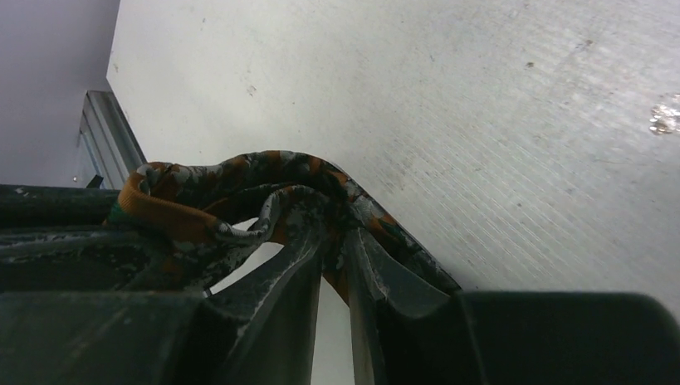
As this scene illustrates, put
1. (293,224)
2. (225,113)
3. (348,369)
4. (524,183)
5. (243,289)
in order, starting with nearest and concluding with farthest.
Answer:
1. (243,289)
2. (524,183)
3. (293,224)
4. (348,369)
5. (225,113)

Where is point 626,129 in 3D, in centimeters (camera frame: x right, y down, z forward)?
(7.8, -1.7, 9.7)

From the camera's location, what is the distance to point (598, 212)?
4.01 inches

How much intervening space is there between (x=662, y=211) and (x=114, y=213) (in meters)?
0.141

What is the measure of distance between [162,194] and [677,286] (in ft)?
0.448

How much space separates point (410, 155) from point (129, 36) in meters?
0.362

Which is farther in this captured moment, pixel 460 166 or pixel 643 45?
pixel 460 166

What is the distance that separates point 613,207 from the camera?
9.9 centimetres

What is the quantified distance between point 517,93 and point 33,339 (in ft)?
0.419

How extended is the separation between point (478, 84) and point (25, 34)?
49.7 cm

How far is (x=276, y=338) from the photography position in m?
0.069

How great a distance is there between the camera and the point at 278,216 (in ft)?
0.452

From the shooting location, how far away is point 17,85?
0.418 meters

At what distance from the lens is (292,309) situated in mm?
89

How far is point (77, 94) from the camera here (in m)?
0.459

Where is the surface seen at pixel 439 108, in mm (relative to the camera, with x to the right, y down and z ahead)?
(37, -32, 135)

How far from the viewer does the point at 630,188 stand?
0.097 metres

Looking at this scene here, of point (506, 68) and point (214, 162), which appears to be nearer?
point (506, 68)

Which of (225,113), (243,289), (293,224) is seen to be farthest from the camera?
(225,113)

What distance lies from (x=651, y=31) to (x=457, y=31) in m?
0.055

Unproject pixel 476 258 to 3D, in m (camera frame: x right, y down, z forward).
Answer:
(0.048, 0.023, 0.126)

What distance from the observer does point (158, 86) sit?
0.318 m

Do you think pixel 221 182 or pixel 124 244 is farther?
pixel 221 182
